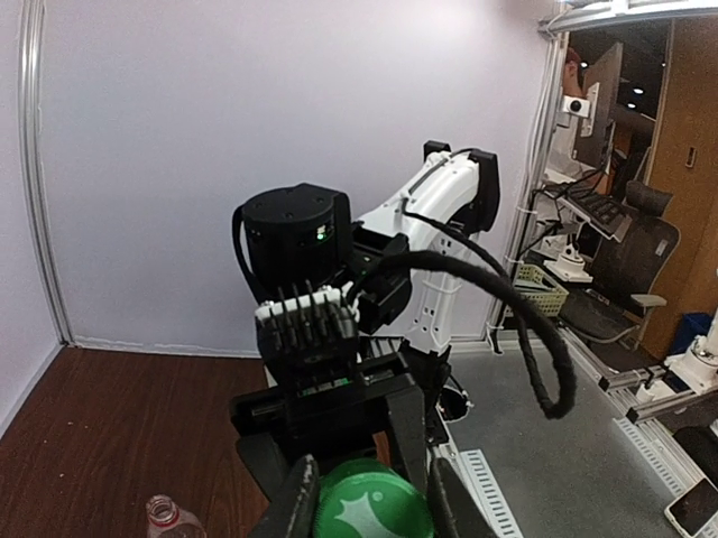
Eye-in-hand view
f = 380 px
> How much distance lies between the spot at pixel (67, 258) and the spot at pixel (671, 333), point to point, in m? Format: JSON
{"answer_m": 3.106}
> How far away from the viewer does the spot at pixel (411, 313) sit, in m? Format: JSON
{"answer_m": 0.562}
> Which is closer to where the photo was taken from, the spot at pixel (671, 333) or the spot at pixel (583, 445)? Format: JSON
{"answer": "spot at pixel (583, 445)"}
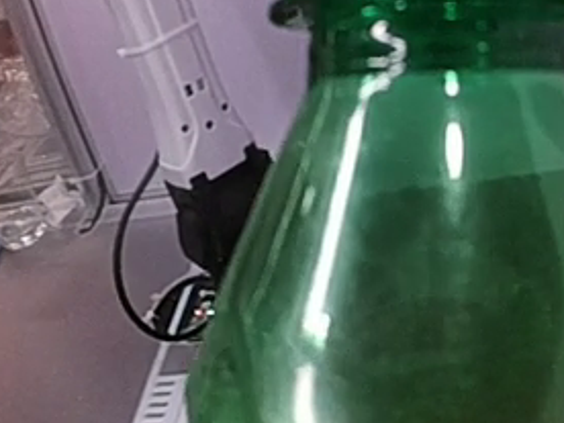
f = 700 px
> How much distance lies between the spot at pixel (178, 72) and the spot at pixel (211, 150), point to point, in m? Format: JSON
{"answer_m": 0.061}
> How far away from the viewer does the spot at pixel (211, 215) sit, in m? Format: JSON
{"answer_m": 0.508}
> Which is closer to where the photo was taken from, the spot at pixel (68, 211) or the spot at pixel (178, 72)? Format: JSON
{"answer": "spot at pixel (178, 72)"}
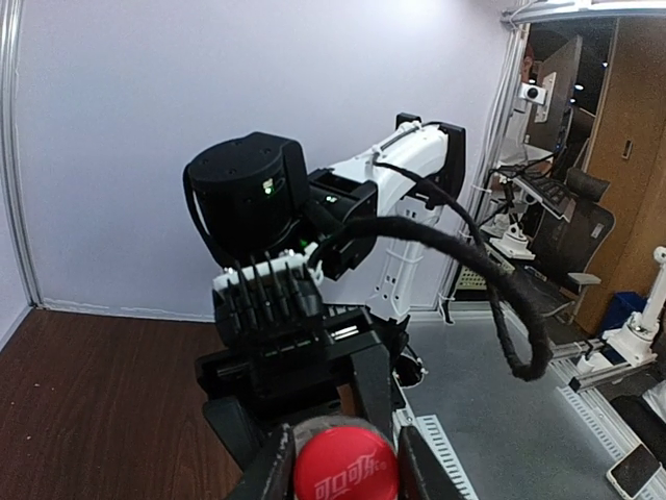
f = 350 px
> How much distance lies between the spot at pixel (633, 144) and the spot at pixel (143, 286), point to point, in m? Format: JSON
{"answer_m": 2.933}
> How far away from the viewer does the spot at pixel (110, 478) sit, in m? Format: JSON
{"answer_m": 0.338}
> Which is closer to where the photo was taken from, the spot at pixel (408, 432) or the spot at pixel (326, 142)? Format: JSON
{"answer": "spot at pixel (408, 432)"}
